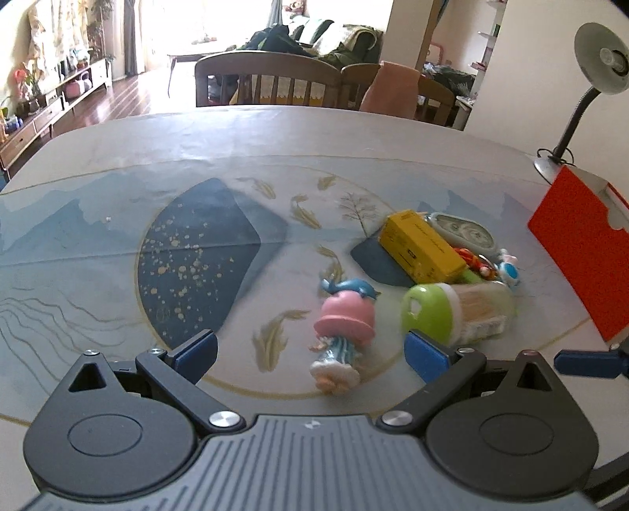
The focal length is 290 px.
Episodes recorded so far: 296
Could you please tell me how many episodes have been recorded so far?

296 episodes

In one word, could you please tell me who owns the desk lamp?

Unknown

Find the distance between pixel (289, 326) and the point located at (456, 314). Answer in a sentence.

The distance from pixel (289, 326) to the point located at (456, 314) is 0.106 metres.

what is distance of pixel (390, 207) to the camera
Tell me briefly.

Pixel (390, 207) has a depth from the camera of 0.295 metres.

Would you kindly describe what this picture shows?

A two-jawed gripper faces a patterned table holding a small colourful figurine, a yellow box, a green-capped container and other small items, with a lamp, wooden chairs and a bright living area beyond.

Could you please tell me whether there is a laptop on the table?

No, there isn't.

